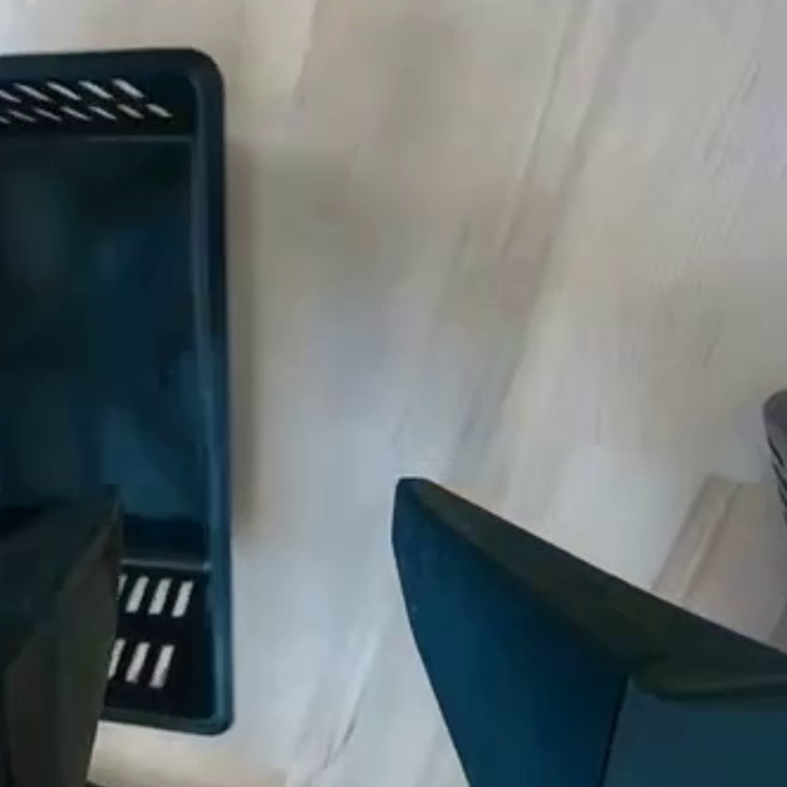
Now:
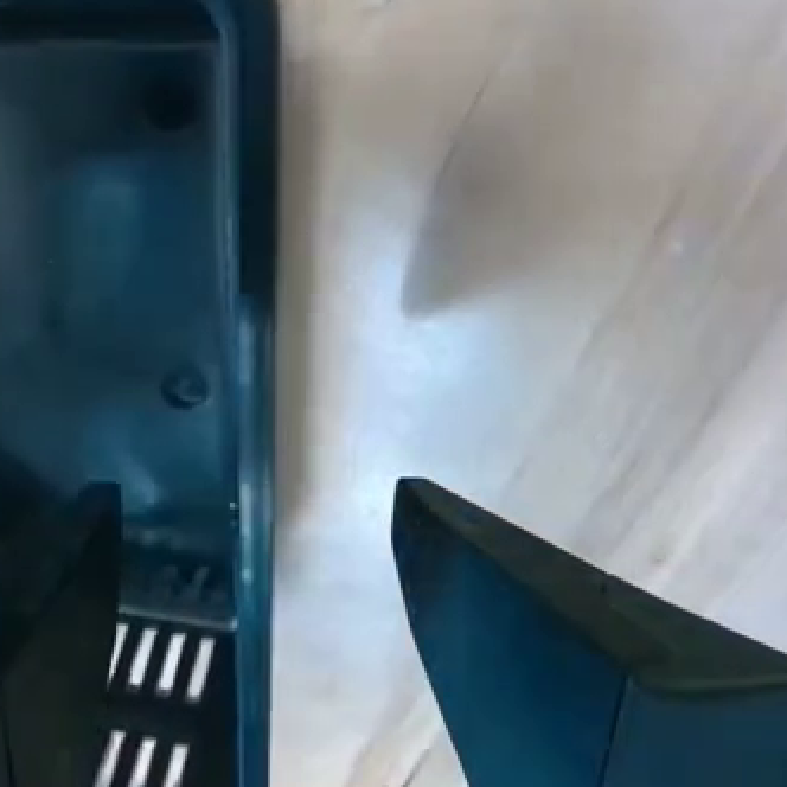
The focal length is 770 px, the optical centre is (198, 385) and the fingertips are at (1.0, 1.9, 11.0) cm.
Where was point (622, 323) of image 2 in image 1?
[445, 311]
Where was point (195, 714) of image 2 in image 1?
[178, 626]
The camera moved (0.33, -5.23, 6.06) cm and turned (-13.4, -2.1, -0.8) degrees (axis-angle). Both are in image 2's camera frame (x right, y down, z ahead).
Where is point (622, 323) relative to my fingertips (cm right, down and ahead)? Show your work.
Match in image 1: (445, 311)
Lens distortion: small
Without the rotation = (445, 311) rotated by (13.4, 2.1, 0.8) degrees = (493, 123)
Parallax in y = 123 - 323 = -200 px
Pixels from centre = 123 - 385 = -262 px
Depth = (focal length · move down - pixels from centre · move ahead) / parallax = (770 · (-5.23) - (-262) · 6.06) / (-200) = (-4027.1 - (-1587.72)) / (-200) = -2439.38 / (-200) = 12.2 cm
Right of the camera = (x - centre x) · depth / focal length = (622 - 198) · 12.2 / 770 = 6.7 cm
Down from the camera = (y - centre y) · depth / focal length = (323 - 385) · 12.2 / 770 = -1.0 cm
Offset = (right, down, depth) - fingertips = (6.7, -1.0, 12.2) - (1.0, 1.9, 11.0) = (5.7, -2.9, 1.2) cm
Is that point where the fingertips would close? no
